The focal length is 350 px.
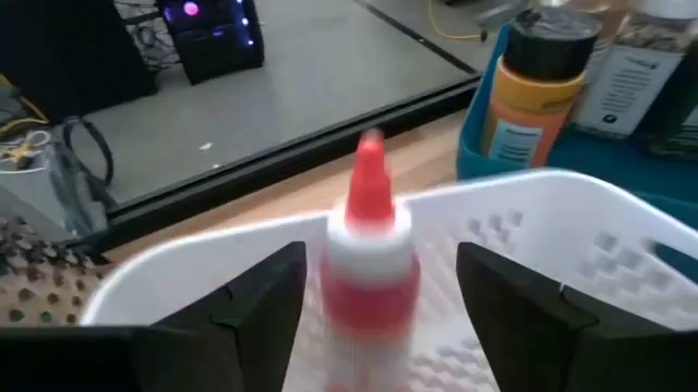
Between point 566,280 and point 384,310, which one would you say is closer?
point 384,310

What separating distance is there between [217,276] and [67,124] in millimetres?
1758

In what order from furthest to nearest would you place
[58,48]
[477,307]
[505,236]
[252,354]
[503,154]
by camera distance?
[58,48]
[503,154]
[505,236]
[477,307]
[252,354]

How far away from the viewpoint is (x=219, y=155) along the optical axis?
160.1cm

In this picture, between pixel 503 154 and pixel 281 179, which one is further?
pixel 281 179

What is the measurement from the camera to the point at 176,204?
24.7 cm

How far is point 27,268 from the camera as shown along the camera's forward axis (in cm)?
12.2

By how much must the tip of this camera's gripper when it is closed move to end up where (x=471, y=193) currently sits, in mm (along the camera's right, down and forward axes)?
(41, -22, 42)

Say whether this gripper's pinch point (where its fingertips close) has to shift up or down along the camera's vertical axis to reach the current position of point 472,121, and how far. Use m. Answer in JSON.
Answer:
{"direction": "up", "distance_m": 0.069}

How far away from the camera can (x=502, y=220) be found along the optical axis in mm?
161

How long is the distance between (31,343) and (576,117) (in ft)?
1.095

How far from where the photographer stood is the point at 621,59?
240mm

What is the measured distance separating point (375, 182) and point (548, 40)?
142 mm

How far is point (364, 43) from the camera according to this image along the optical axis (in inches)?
89.52

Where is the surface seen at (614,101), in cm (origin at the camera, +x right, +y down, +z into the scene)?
(19.5, -7.3, 26.0)

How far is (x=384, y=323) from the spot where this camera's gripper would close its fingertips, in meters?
0.025

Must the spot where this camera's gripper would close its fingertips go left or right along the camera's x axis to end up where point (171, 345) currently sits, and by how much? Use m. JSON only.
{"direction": "left", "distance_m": 0.032}

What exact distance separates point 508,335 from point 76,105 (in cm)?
230.7

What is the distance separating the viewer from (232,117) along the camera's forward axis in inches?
70.60

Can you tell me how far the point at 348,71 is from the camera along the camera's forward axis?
2.042m

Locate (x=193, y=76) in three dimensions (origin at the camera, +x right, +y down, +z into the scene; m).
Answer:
(-0.906, -0.704, 2.009)

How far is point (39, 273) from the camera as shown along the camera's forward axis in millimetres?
125

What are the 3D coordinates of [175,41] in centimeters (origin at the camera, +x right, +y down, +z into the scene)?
(-95.1, -84.8, 188.2)

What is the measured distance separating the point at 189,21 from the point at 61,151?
1969 mm

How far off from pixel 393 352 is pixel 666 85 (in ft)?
0.894

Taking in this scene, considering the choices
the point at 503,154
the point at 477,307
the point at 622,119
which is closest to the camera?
the point at 477,307

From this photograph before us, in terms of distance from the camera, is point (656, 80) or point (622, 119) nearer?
point (656, 80)
